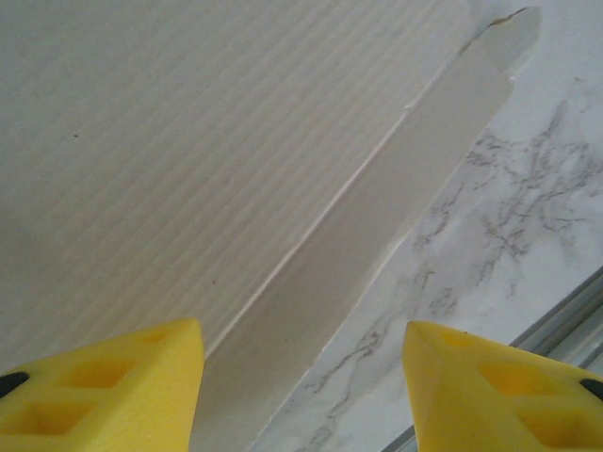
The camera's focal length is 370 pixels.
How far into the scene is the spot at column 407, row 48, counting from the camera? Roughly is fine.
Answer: 5 in
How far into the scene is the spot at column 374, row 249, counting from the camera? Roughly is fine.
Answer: 5 in
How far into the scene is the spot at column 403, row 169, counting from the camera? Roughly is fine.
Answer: 5 in
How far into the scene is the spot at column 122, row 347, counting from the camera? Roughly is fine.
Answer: 3 in
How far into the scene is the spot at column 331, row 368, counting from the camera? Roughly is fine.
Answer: 5 in
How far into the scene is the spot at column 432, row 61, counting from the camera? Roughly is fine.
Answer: 5 in
